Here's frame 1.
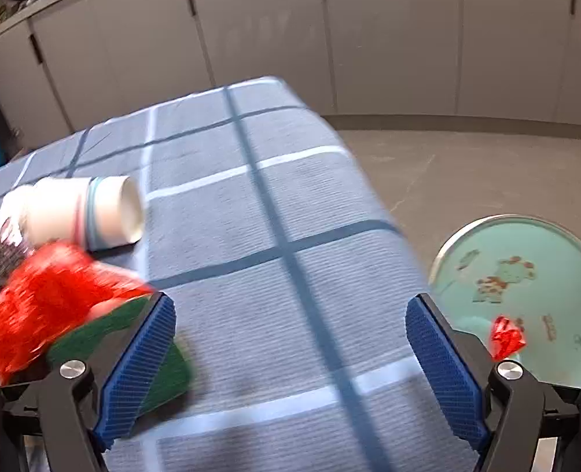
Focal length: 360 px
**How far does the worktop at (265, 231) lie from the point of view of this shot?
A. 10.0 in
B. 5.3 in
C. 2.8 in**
A

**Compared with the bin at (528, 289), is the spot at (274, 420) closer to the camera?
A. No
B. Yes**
B

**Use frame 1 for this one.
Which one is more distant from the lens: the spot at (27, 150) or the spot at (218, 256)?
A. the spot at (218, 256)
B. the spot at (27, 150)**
B

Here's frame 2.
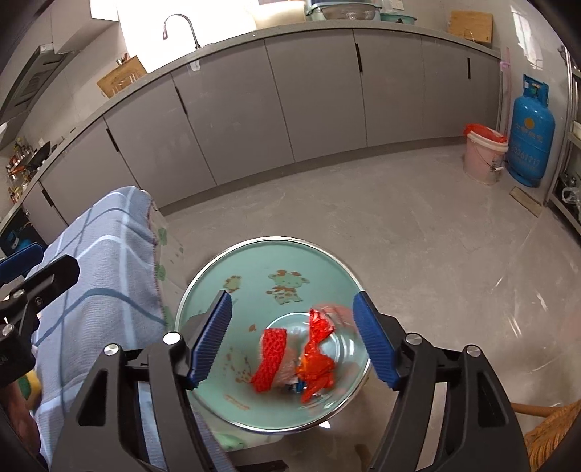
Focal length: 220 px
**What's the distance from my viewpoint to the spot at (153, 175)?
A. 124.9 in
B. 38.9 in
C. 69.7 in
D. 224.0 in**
B

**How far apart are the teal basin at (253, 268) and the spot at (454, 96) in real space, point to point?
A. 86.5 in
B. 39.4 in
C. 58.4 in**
C

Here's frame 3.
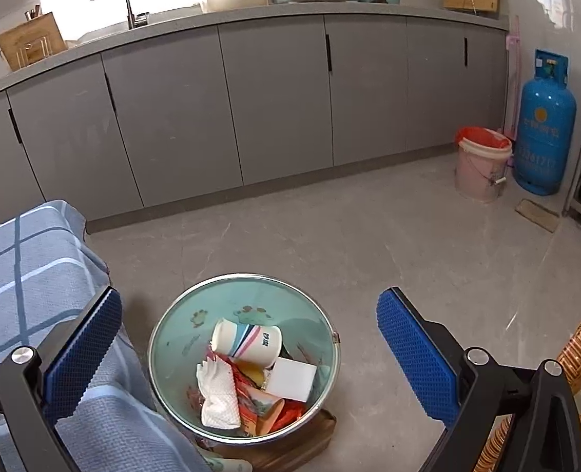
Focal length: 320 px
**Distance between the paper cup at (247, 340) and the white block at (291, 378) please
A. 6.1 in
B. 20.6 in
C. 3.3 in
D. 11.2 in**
C

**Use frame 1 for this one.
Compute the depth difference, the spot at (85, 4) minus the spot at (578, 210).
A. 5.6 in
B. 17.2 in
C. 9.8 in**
A

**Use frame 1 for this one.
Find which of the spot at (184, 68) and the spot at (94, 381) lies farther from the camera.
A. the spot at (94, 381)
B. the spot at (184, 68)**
B

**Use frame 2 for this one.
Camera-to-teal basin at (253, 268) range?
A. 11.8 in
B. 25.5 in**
A

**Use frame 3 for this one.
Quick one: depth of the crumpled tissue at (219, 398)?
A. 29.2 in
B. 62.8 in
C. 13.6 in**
C

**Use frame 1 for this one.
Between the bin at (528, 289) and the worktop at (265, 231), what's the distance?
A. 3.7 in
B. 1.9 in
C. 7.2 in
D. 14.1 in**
D

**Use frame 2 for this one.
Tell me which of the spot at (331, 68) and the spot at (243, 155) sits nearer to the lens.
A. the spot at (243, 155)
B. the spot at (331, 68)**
B

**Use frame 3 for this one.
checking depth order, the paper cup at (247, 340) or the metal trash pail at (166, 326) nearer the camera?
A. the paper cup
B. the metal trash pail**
B

